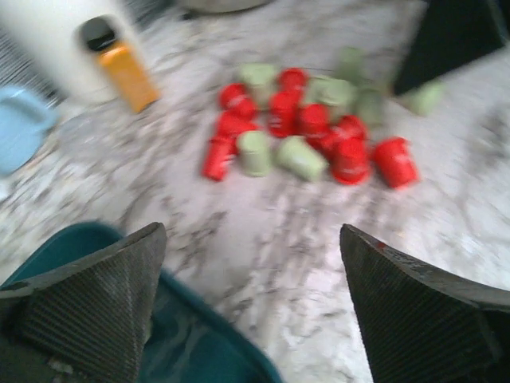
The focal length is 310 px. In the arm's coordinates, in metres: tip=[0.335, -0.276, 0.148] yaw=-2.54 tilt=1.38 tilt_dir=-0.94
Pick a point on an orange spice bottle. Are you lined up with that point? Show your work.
Orange spice bottle: pixel (117, 60)
Where the gripper would land if it went straight down: (274, 291)
Error right in the picture ≈ -0.158 m
Error up in the picture ≈ 0.236 m
Picture right, in the arm's axes = (cos(yaw), sin(yaw)) = (cos(-2.54), sin(-2.54)) = (-0.824, -0.566)
Picture up, in the arm's axes = (-sin(yaw), cos(yaw)) = (0.566, -0.824)
Move = error right × picture right + error up × picture up = -0.158 × (-0.824, -0.566) + 0.236 × (0.566, -0.824) = (0.264, -0.105) m
Target = tip + move = (0.335, -0.276) + (0.264, -0.105) = (0.599, -0.381) m
Distance to move = √(0.264² + (-0.105)²) = 0.284 m
Lined up (within 0.02 m)? 0.284 ≥ 0.02, so no
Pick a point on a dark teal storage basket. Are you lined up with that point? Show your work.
Dark teal storage basket: pixel (194, 346)
Where the gripper would land if it went straight down: (274, 291)
Error right in the picture ≈ -0.068 m
Error up in the picture ≈ -0.044 m
Picture right, in the arm's axes = (cos(yaw), sin(yaw)) = (cos(-2.54), sin(-2.54)) = (-0.824, -0.566)
Picture up, in the arm's axes = (-sin(yaw), cos(yaw)) = (0.566, -0.824)
Move = error right × picture right + error up × picture up = -0.068 × (-0.824, -0.566) + (-0.044) × (0.566, -0.824) = (0.031, 0.075) m
Target = tip + move = (0.335, -0.276) + (0.031, 0.075) = (0.366, -0.201) m
Distance to move = √(0.031² + 0.075²) = 0.081 m
Lined up (within 0.02 m)? 0.081 ≥ 0.02, so no
